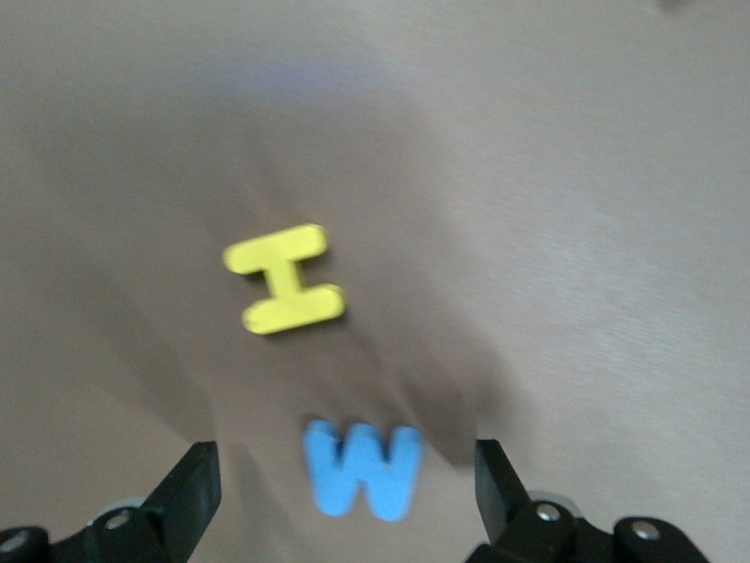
1. Whether the yellow letter at 295,305 is to the gripper's right.
a. Yes
b. No
b
2. Give the end-effector-frame move to the blue letter at 340,469, all three parts. A rough figure will do.
0 cm left; 0 cm down; 1 cm back
